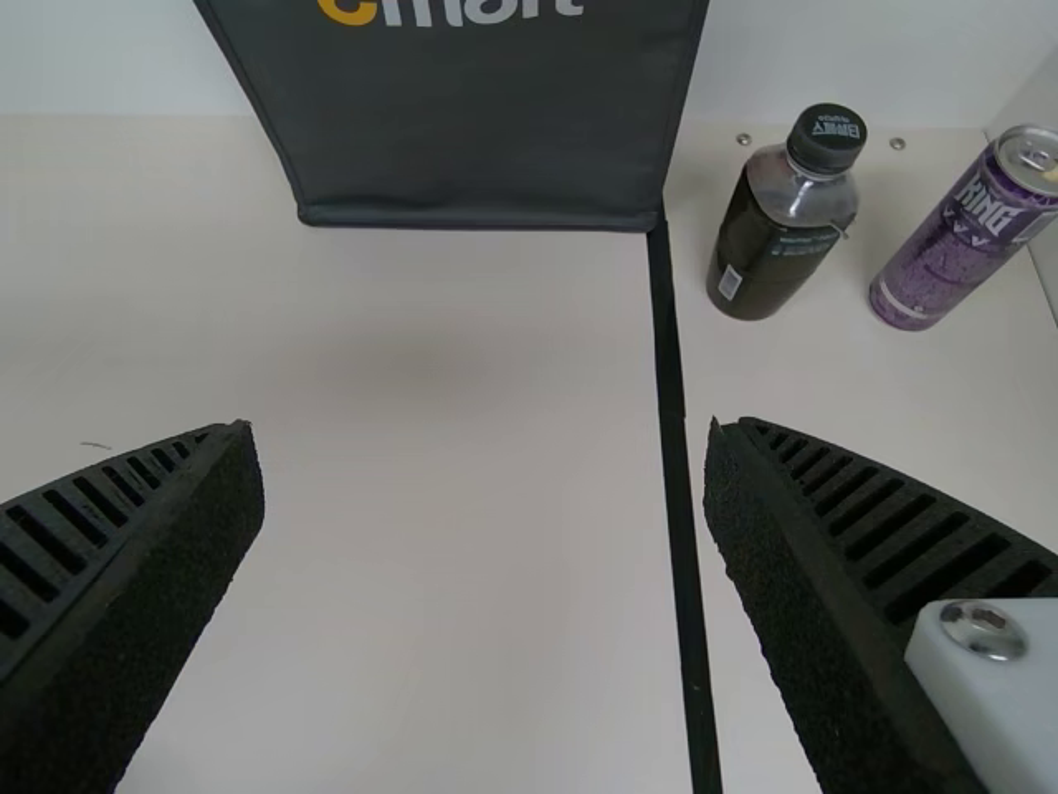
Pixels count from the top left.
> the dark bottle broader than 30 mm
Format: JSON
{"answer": true}
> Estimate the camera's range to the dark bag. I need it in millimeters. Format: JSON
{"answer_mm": 446}
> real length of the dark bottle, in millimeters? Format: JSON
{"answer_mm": 164}
